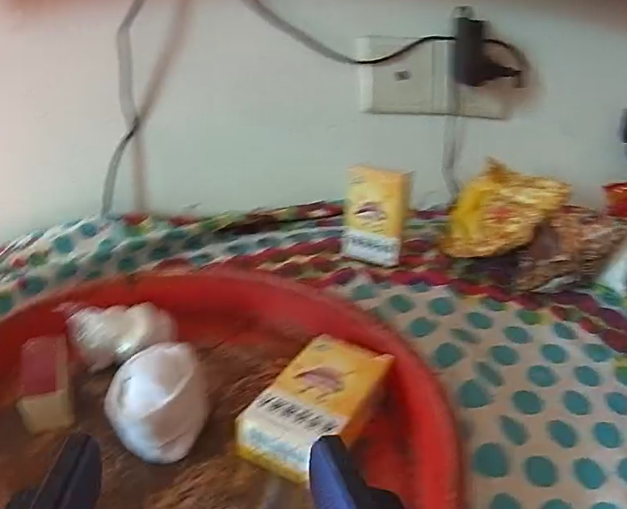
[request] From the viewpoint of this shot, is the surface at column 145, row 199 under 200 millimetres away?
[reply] no
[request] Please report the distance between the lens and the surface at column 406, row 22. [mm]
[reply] 487 millimetres
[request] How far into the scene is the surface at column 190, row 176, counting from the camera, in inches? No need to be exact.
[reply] 21 inches
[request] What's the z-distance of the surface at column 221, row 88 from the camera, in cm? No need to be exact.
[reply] 50 centimetres
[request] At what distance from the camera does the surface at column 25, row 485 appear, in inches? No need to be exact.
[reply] 9 inches
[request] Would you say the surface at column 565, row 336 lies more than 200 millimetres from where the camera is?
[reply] yes
